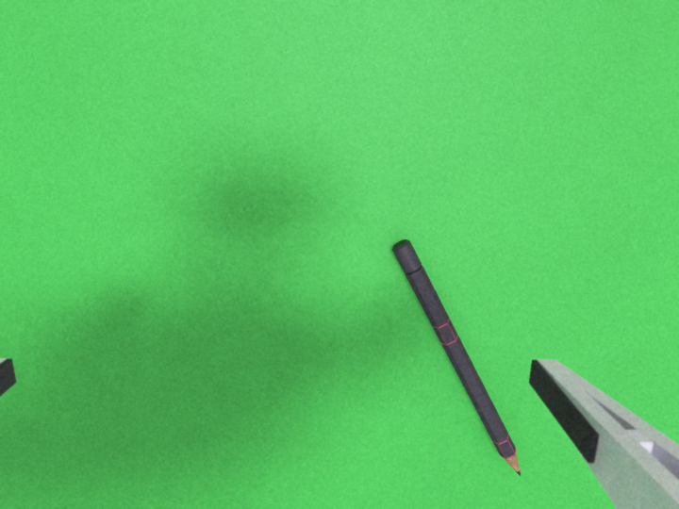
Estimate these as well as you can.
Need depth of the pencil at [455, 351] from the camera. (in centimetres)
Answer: The pencil at [455, 351] sits about 21.4 cm away.
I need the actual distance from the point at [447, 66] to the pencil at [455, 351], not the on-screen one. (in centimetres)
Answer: It comes to 11.6 cm.
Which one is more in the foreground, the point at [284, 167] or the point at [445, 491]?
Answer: The closer one is the point at [284, 167].
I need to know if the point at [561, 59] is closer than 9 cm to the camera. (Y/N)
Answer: N
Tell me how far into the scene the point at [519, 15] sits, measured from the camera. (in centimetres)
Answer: About 18.6 cm.
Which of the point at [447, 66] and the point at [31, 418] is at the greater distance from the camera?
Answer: The point at [31, 418] is more distant.
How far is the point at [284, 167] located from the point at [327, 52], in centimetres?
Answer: The distance is about 4.6 cm.
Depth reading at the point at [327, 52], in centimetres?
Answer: The depth is 18.7 cm.
